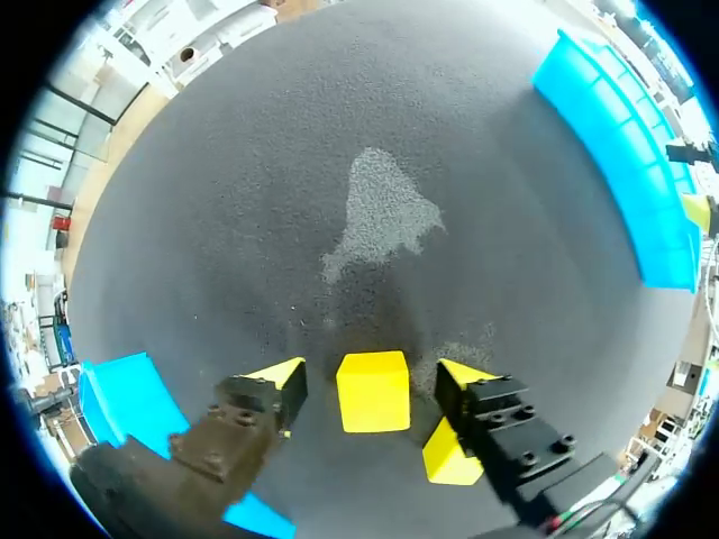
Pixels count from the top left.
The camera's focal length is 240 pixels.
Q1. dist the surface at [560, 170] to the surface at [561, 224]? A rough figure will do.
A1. 0.04 m

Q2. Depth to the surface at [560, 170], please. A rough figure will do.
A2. 0.11 m

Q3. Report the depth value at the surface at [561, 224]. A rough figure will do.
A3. 0.11 m

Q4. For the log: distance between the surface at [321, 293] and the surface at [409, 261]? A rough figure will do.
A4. 0.05 m

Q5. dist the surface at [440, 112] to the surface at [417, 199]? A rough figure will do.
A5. 0.07 m

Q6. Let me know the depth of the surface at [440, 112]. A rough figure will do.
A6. 0.12 m

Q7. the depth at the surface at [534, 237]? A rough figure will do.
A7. 0.12 m

